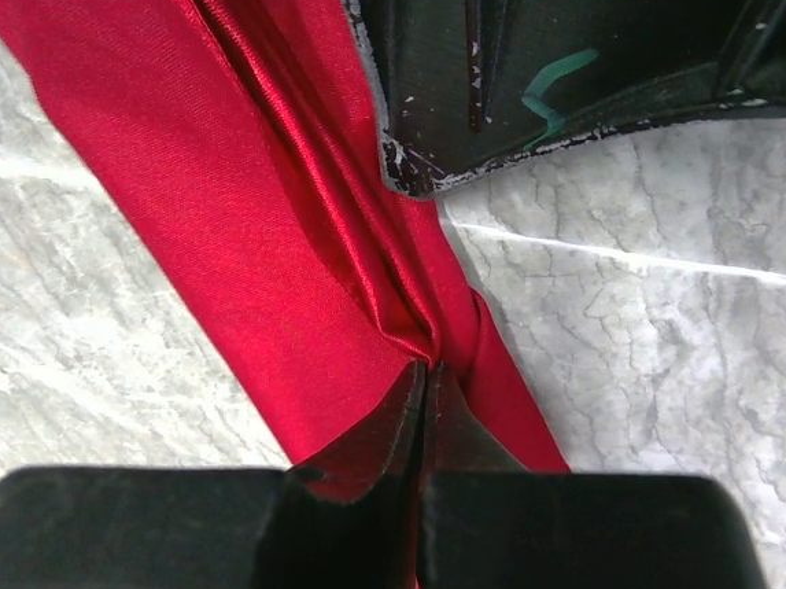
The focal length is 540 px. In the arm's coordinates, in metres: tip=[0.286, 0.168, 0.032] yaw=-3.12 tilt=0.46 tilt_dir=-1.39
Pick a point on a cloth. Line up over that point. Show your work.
Cloth: at (213, 100)
Going straight down, the gripper lands at: (432, 357)
Offset right in the picture: about -0.058 m
Offset up in the picture: about 0.070 m
Picture right, in the arm's axes = (cos(yaw), sin(yaw)) = (cos(-3.12), sin(-3.12)) = (-1.000, -0.022)
Picture up, in the arm's axes = (-sin(yaw), cos(yaw)) = (0.022, -1.000)
Move = offset right * picture right + offset up * picture up = -0.058 * (-1.000, -0.022) + 0.070 * (0.022, -1.000) = (0.060, -0.069) m
Goal = tip + move = (0.286, 0.168) + (0.060, -0.069) = (0.346, 0.099) m
Length of the move = sqrt(0.060^2 + (-0.069)^2) = 0.091 m
Lined up before the move (within 0.02 m)? 0.091 >= 0.02, so no
